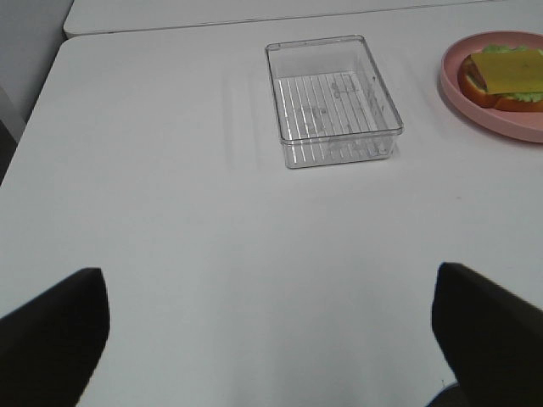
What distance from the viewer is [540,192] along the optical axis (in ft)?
1.457

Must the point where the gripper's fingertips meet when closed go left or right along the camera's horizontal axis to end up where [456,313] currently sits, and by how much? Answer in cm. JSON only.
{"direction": "right", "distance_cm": 4.8}

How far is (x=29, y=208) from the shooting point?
1.510ft

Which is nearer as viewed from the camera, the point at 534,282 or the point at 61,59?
the point at 534,282

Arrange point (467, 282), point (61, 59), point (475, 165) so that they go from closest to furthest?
point (467, 282) → point (475, 165) → point (61, 59)

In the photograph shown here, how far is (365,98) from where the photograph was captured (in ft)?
1.828

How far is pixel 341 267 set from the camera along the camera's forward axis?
1.301 ft

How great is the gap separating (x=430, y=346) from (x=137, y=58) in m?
0.550

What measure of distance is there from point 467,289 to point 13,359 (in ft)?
0.326

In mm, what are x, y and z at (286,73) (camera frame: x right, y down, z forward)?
(24, -159, 595)

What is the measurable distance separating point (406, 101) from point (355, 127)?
0.286 ft

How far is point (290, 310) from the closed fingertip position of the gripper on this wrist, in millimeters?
263

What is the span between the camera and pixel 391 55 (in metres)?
0.618

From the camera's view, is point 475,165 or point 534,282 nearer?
point 534,282

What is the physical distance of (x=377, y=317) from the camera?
0.364m

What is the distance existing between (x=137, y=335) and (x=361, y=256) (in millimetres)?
215

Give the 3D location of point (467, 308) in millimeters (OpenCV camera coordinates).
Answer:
(48, 30, 104)

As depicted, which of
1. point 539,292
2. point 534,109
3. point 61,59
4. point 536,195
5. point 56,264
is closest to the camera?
point 539,292

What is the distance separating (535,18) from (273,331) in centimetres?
64.2

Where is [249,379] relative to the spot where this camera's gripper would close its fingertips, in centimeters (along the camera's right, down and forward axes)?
(-1.6, 12.3, 21.4)

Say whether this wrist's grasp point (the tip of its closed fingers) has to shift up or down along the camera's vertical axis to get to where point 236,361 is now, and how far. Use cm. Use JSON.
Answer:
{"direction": "down", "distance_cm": 11.3}

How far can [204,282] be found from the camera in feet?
1.287

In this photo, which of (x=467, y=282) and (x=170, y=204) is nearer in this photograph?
(x=467, y=282)

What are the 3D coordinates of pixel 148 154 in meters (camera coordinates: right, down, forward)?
(-0.147, -0.036, 0.507)

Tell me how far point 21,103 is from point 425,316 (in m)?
0.551

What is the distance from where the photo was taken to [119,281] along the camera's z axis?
0.397m

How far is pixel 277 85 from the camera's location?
0.586 meters
